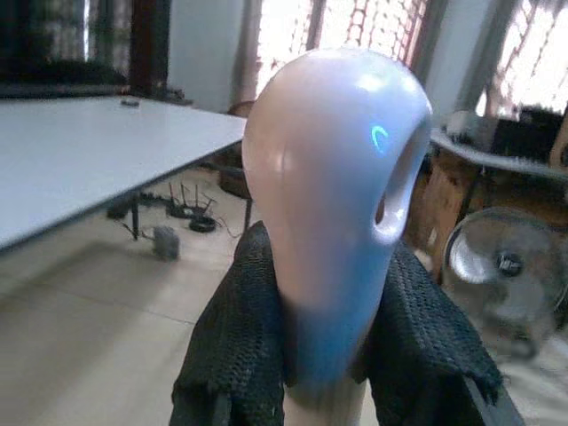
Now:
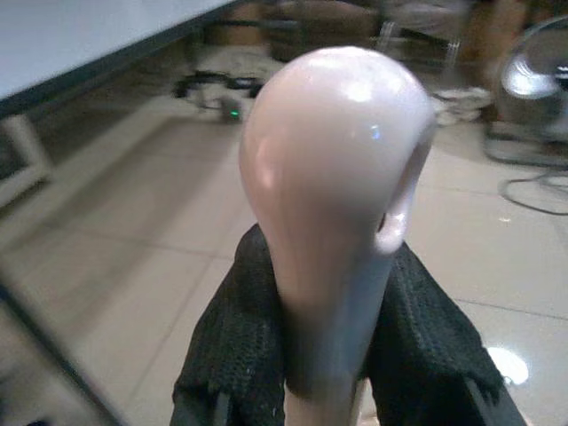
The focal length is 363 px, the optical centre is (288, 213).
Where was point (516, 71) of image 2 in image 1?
[458, 251]
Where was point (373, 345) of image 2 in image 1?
on the gripper
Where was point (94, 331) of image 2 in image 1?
out of view
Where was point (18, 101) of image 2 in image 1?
out of view
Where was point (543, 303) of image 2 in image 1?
out of view
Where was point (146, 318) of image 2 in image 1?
out of view
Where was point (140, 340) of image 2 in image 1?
out of view
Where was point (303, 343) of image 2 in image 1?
on the gripper
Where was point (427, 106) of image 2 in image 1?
moved
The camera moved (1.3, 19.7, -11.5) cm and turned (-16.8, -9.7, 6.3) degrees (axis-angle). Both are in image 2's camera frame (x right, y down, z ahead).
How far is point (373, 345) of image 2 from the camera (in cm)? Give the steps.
Match in image 1: it moves with the camera, so can't triangulate
Depth by eye ≈ 7.3 cm
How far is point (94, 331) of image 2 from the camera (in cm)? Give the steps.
Match in image 1: out of view, so can't triangulate
Depth by eye ≈ 86.0 cm
